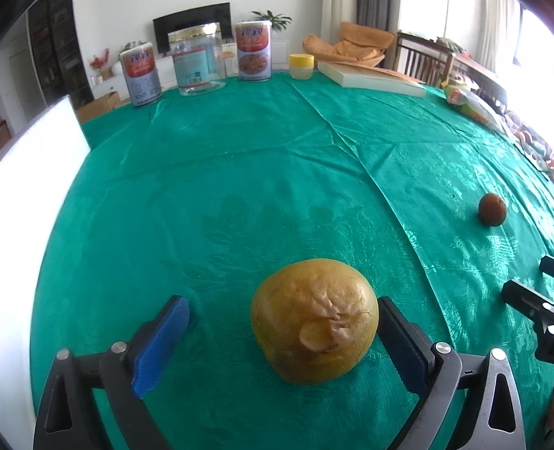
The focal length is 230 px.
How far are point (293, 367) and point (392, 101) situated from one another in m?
0.41

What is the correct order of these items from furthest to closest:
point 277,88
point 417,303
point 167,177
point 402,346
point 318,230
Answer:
point 277,88, point 167,177, point 318,230, point 417,303, point 402,346

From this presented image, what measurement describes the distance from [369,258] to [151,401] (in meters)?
0.15

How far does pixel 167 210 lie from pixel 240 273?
0.08m

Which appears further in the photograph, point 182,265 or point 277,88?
point 277,88

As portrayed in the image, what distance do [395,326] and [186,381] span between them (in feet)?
0.33

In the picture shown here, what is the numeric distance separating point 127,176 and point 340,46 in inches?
90.87

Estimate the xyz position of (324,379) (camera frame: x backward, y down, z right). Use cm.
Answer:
(-6.9, 5.6, 1.7)

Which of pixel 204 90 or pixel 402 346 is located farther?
pixel 204 90

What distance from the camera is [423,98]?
36.3 centimetres

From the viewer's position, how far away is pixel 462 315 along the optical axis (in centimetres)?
10.0

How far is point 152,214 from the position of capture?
15.6 cm

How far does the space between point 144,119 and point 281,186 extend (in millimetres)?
270

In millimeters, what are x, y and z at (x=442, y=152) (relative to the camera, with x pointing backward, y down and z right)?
(-217, -92, 202)

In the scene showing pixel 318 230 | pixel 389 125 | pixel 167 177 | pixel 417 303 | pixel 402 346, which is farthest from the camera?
pixel 389 125

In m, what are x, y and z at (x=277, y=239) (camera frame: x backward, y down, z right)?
(-0.140, 0.009, 0.000)

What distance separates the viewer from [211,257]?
0.13 meters

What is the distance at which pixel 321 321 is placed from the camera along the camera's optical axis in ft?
0.23

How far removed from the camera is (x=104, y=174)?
198 millimetres

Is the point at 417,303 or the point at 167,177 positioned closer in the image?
the point at 417,303

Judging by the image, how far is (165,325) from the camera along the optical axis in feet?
0.27

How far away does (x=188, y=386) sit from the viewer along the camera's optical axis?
86 mm

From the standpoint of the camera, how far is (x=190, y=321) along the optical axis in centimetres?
10.8
